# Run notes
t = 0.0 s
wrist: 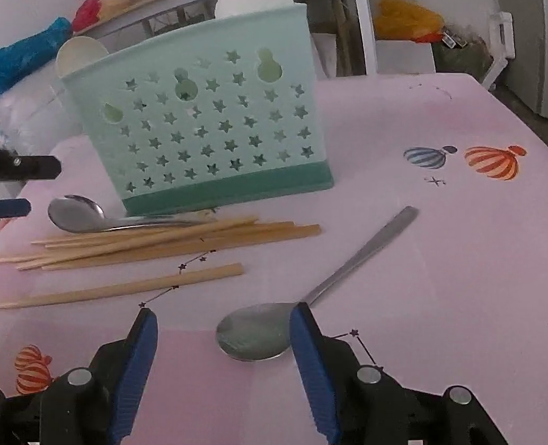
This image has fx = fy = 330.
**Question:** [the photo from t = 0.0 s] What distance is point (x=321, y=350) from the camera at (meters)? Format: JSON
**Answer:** {"answer_m": 0.091}

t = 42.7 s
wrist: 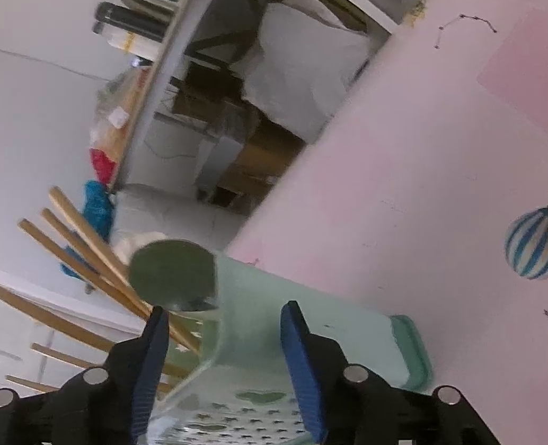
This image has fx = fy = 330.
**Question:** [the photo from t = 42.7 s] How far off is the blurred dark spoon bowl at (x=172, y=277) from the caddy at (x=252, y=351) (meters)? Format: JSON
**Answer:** {"answer_m": 0.044}

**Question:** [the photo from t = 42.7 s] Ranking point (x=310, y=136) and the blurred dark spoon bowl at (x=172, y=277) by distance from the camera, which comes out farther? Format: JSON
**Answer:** {"answer": "point (x=310, y=136)"}

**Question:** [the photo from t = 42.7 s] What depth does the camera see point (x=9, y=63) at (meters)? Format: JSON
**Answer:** {"answer_m": 1.701}

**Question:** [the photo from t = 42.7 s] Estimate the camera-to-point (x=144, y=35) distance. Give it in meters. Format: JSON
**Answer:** {"answer_m": 0.729}

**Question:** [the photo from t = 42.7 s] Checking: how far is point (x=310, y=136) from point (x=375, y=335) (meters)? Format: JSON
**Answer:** {"answer_m": 1.237}

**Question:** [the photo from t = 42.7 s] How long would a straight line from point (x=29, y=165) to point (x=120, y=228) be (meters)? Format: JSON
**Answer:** {"answer_m": 1.123}

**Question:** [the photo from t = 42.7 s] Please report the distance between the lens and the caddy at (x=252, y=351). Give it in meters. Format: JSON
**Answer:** {"answer_m": 0.117}

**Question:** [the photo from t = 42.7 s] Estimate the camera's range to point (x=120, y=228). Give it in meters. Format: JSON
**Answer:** {"answer_m": 1.010}

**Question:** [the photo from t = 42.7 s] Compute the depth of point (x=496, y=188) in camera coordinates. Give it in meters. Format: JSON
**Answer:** {"answer_m": 0.175}

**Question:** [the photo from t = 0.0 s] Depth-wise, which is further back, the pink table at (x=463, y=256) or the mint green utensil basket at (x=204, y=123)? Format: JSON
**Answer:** {"answer": "mint green utensil basket"}

